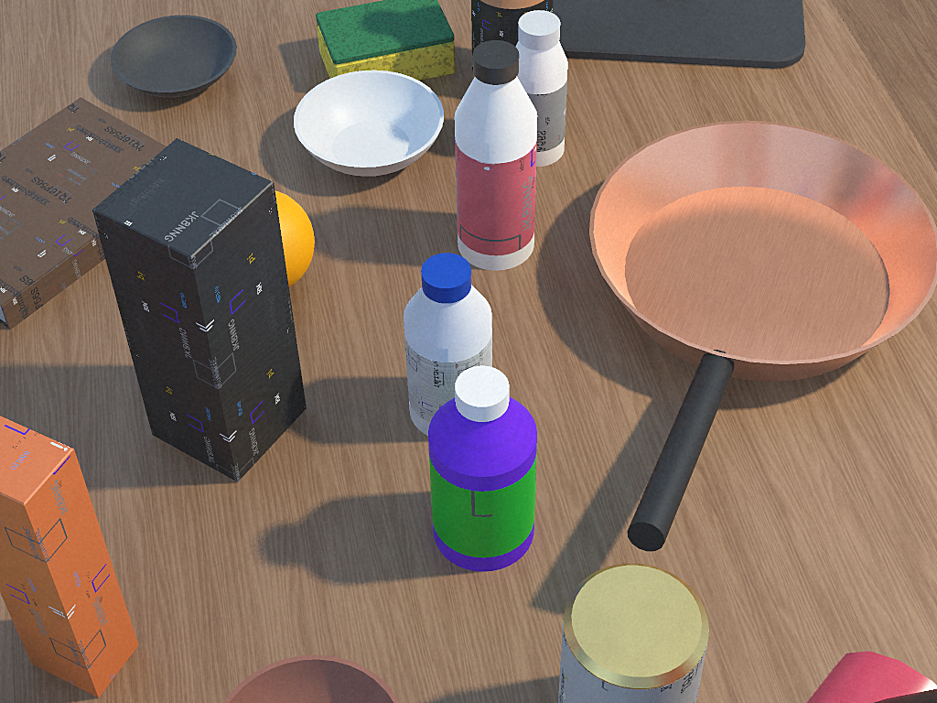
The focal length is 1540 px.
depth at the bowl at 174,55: 50.0 inches
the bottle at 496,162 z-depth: 40.5 inches
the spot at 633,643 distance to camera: 30.5 inches
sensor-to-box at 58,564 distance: 31.1 inches
